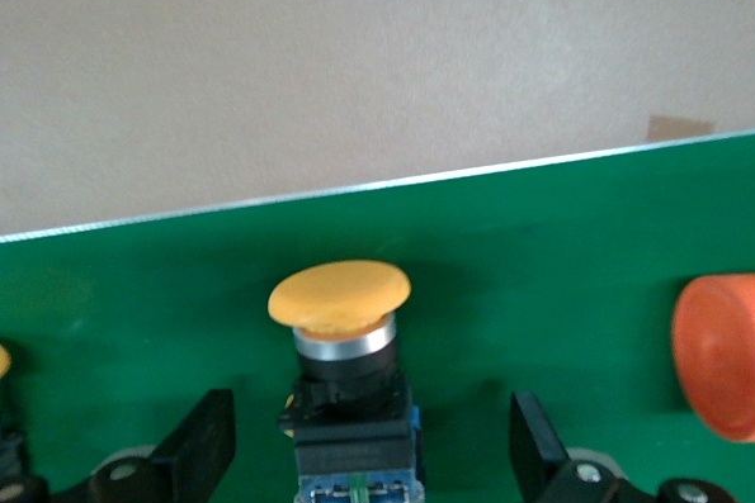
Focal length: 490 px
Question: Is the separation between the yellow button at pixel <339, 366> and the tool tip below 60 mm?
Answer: Yes.

